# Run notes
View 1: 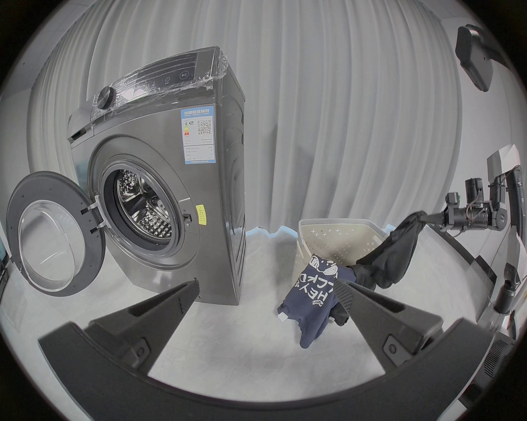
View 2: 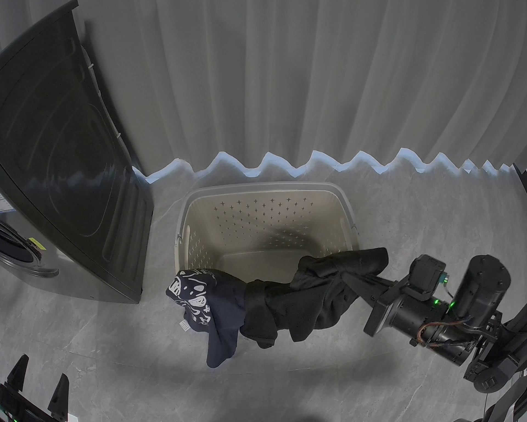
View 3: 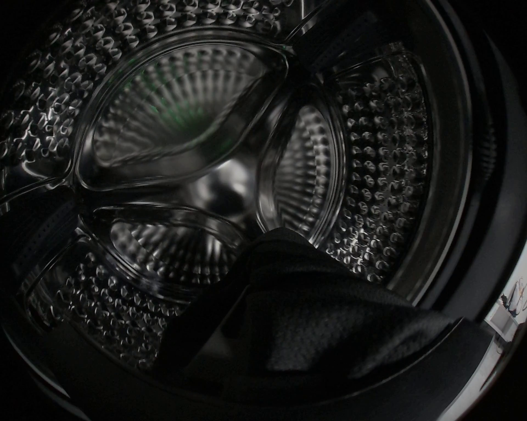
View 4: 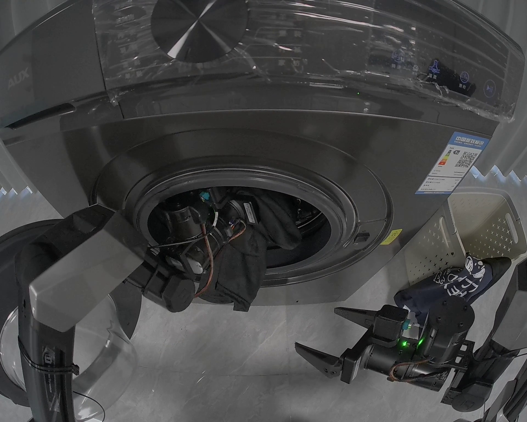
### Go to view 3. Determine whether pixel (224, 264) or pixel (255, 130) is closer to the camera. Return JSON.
{"answer": "pixel (255, 130)"}

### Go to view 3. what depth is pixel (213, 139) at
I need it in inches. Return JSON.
{"answer_in": 6}

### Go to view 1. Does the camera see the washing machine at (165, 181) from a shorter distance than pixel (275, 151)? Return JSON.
{"answer": true}

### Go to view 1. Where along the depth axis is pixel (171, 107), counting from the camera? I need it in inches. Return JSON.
{"answer_in": 8}

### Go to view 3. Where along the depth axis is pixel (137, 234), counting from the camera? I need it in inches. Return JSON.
{"answer_in": 7}

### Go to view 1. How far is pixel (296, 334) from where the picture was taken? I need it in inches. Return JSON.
{"answer_in": 18}

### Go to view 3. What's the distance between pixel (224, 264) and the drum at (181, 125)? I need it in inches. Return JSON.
{"answer_in": 9}

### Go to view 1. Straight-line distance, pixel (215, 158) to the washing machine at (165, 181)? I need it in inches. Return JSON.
{"answer_in": 6}

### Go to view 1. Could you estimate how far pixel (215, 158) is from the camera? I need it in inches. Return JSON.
{"answer_in": 10}

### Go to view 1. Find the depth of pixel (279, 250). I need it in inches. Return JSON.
{"answer_in": 35}

